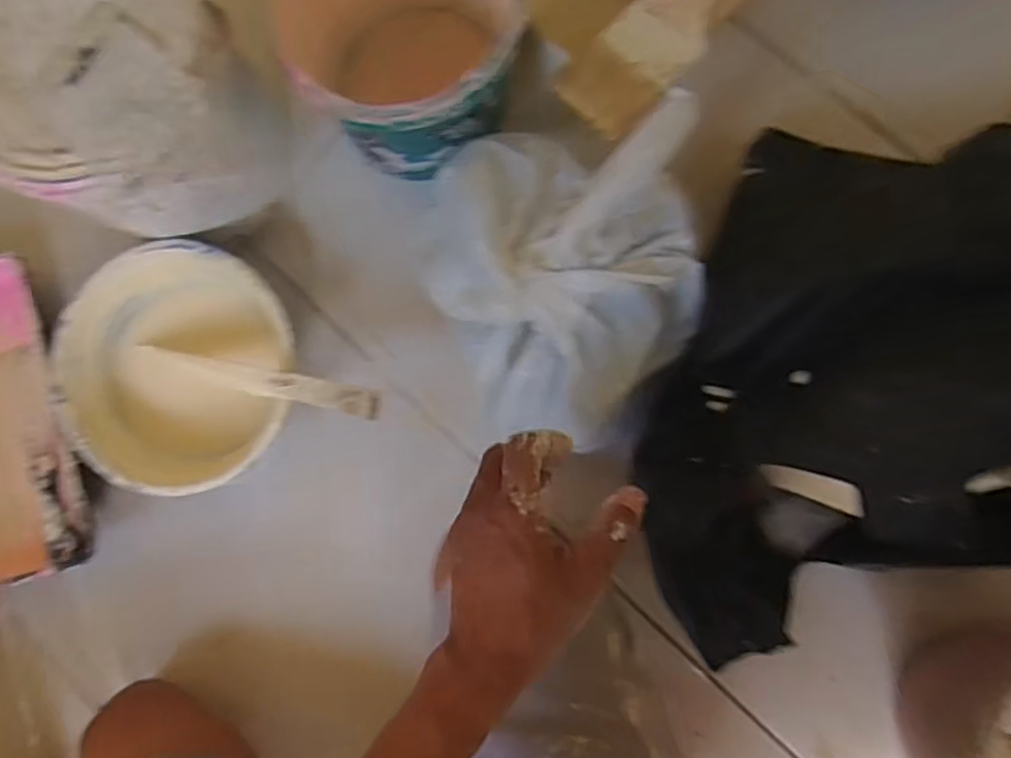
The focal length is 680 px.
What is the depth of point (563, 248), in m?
0.417
